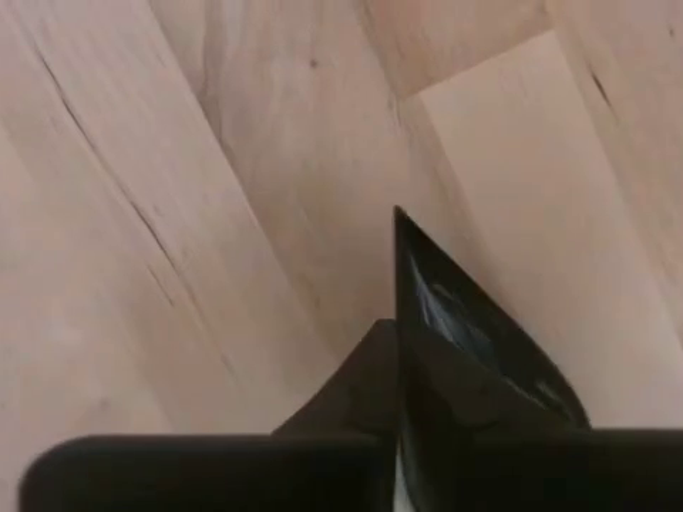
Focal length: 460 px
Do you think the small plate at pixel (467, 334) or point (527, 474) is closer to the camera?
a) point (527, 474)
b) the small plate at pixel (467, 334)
a)
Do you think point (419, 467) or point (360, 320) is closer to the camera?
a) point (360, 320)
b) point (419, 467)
b)
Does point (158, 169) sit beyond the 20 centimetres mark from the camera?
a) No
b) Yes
a)
